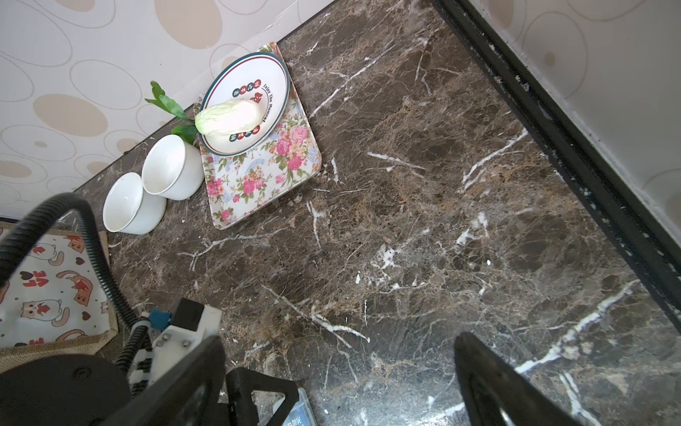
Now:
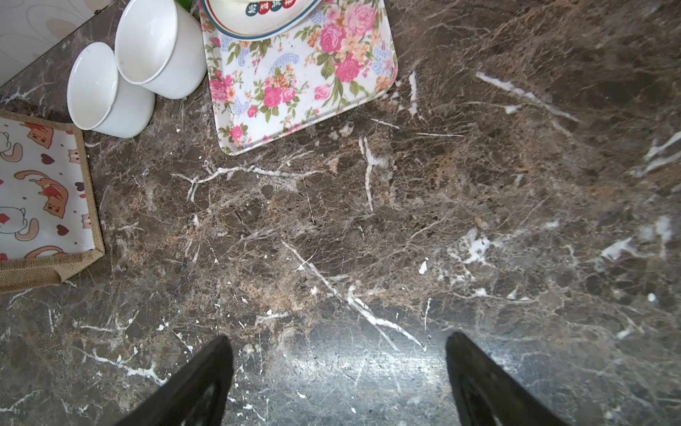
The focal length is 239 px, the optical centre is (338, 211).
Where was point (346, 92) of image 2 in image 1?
[295, 176]
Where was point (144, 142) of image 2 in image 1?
[156, 235]
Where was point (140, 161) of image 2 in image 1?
[153, 249]
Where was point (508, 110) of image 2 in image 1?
[388, 169]
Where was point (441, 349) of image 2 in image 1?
[379, 337]
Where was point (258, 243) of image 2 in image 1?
[244, 291]
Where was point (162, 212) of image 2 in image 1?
[169, 285]
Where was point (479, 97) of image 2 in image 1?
[371, 165]
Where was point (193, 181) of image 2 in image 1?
[194, 255]
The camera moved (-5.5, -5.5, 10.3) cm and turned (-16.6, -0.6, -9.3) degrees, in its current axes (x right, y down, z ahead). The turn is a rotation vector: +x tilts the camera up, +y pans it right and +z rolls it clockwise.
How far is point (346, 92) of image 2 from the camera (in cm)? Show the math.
Same point in image 1: (295, 176)
Lens distortion: small, but non-square pixels can throw off triangulation
Estimated depth: about 24.5 cm
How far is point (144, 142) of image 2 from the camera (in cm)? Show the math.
Same point in image 1: (156, 235)
Lens distortion: small
Without the rotation = (156, 235) rotated by (16.6, 0.6, 9.3) degrees = (159, 135)
Disparity in x = 159 - 144 = 15 px
Pixels from centre = 159 - 338 = -179 px
Depth = (focal length * move right - pixels from centre * move ahead) / disparity = (239 * (-5.5) - (-179) * 10.3) / 15 = (-1314.5 - (-1843.7)) / 15 = 529.2 / 15 = 35.3 cm
